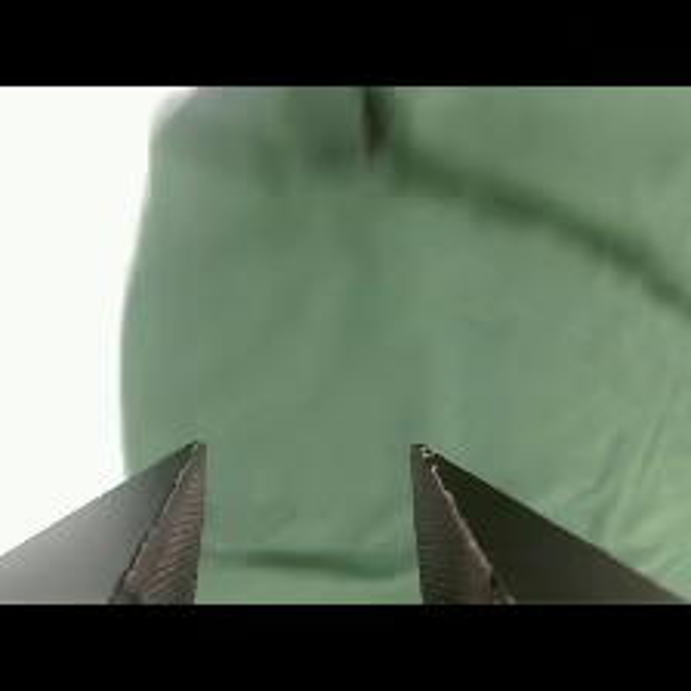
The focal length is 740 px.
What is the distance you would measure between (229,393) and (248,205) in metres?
0.07

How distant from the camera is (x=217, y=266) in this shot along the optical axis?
264 mm

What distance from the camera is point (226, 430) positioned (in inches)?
11.26

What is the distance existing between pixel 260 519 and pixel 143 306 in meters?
0.10

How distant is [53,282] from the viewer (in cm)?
24.2

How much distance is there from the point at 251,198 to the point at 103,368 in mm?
79

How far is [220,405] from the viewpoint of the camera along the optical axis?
28.2cm

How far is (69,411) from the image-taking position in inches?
10.09

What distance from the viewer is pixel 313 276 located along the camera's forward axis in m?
0.28

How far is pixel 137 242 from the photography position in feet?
0.82

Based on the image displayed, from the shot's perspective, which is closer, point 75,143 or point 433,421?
point 75,143

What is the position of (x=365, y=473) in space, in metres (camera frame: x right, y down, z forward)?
(0.019, 0.051, 0.324)

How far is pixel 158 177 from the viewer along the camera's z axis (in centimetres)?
24.5

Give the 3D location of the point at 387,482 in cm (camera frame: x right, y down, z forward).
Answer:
(2.9, 5.6, 33.1)

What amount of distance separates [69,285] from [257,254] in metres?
0.07

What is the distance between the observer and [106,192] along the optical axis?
0.787ft

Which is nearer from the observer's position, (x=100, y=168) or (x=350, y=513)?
(x=100, y=168)

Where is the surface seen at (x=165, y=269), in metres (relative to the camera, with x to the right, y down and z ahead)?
(-0.054, -0.030, 0.256)

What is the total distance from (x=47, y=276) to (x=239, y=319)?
69 mm

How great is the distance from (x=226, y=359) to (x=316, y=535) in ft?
0.31
